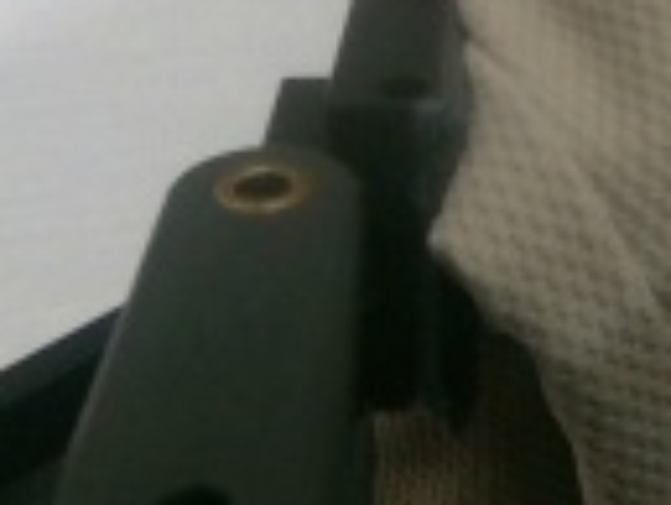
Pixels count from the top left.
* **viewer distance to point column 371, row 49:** 9.0 cm
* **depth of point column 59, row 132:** 21.3 cm
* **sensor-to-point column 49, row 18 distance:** 22.2 cm
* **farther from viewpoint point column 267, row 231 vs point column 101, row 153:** point column 101, row 153
